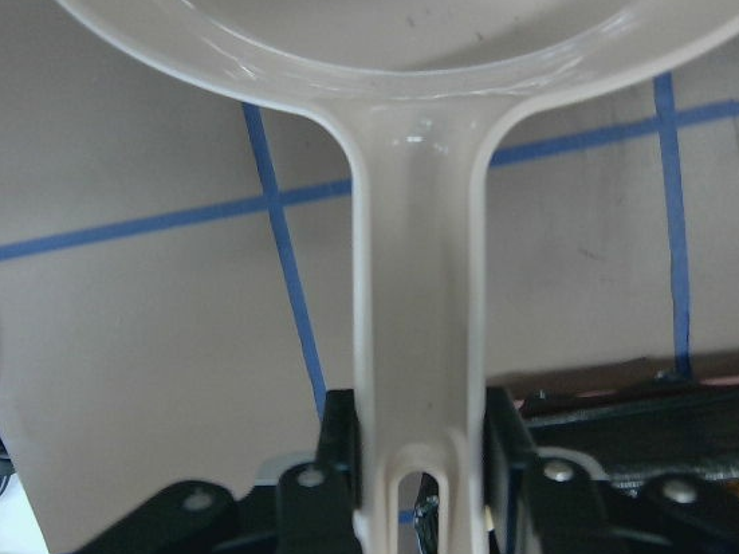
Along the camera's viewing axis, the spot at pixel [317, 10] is 194 mm out.
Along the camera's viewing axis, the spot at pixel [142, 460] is 459 mm out.
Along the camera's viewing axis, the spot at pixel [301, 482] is 108 mm out.
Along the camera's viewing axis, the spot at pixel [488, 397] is 151 mm out.
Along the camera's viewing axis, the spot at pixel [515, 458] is 121 mm out.
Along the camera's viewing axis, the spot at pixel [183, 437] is 451 mm out.
